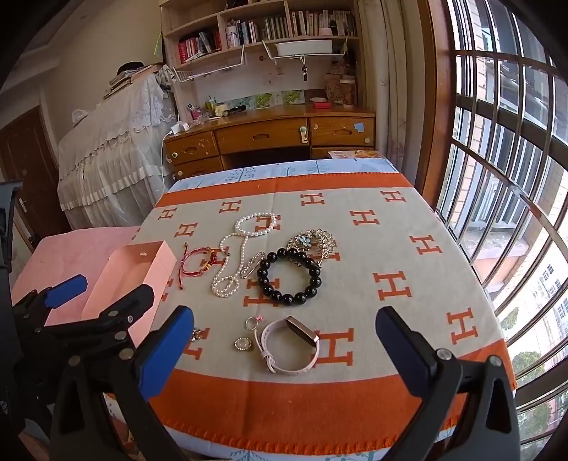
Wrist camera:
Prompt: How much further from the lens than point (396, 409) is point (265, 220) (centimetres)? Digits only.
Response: 25.3

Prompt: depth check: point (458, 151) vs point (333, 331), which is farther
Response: point (458, 151)

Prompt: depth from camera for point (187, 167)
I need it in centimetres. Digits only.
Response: 116.2

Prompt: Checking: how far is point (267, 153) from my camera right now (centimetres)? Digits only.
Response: 111.3

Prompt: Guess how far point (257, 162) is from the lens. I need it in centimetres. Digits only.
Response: 117.3

